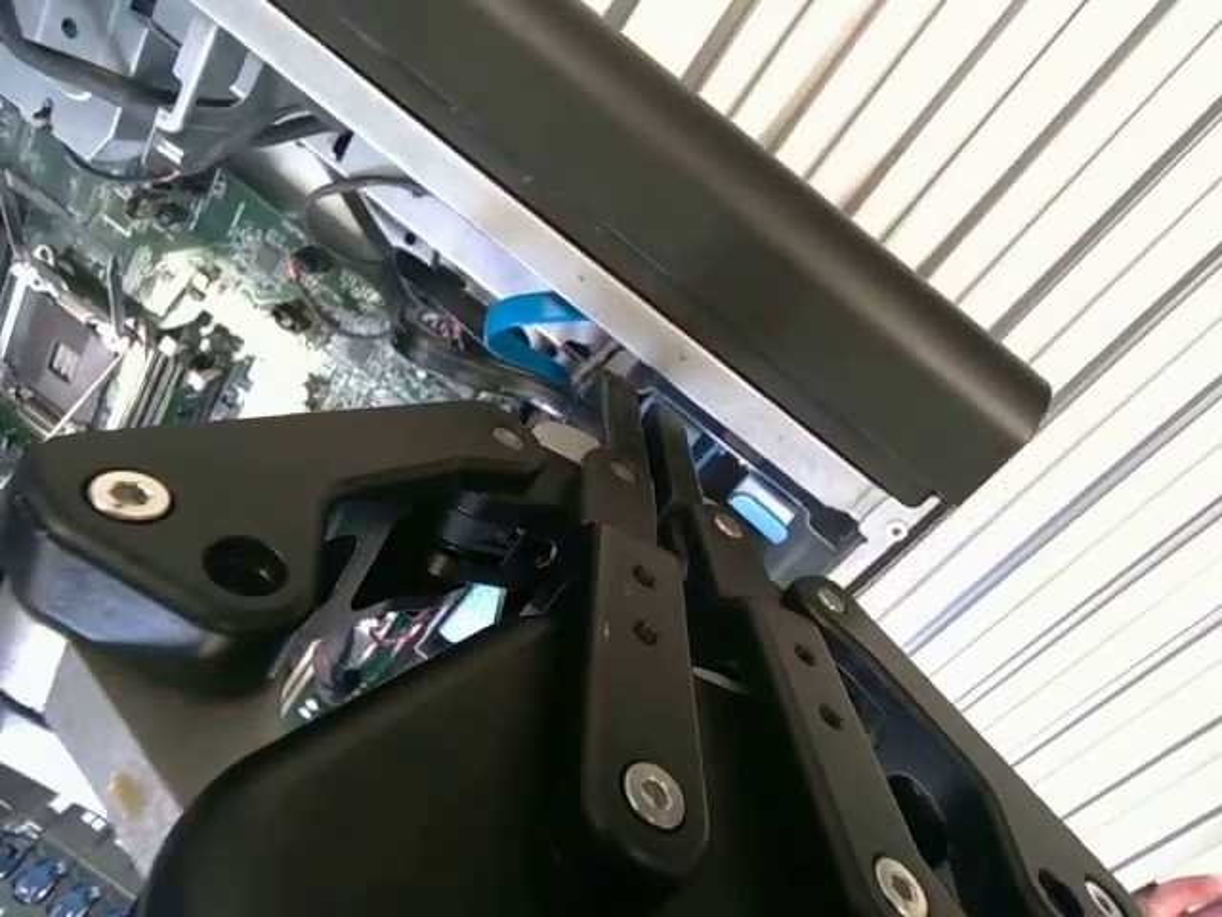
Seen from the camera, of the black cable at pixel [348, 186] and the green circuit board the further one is the green circuit board.
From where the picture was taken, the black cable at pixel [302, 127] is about 224mm away.
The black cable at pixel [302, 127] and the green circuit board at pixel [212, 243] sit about 160mm from each other.
